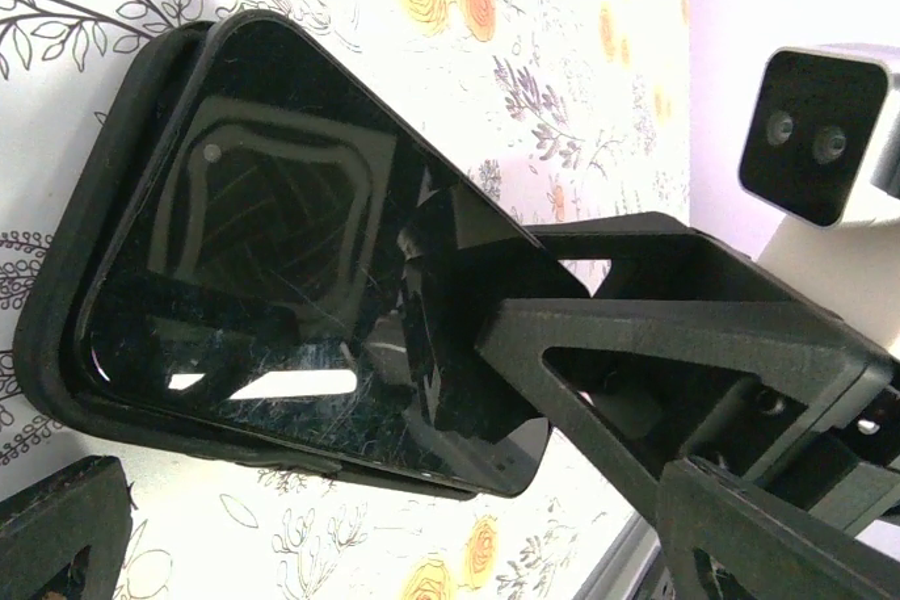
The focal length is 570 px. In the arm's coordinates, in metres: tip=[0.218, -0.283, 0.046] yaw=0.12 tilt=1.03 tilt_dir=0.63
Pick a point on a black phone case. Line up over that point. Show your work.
Black phone case: pixel (154, 93)
Going straight down, the gripper lands at: (271, 458)
Error right in the picture ≈ -0.024 m
Error up in the picture ≈ 0.066 m
Picture right, in the arm's axes = (cos(yaw), sin(yaw)) = (cos(0.12), sin(0.12)) = (0.993, 0.120)
Picture up, in the arm's axes = (-sin(yaw), cos(yaw)) = (-0.120, 0.993)
Move = error right × picture right + error up × picture up = -0.024 × (0.993, 0.120) + 0.066 × (-0.120, 0.993) = (-0.032, 0.063) m
Goal = tip + move = (0.218, -0.283) + (-0.032, 0.063) = (0.186, -0.220) m
Distance to move = √((-0.032)² + 0.063²) = 0.071 m
Lined up to begin with (within 0.02 m)? 0.071 ≥ 0.02, so no
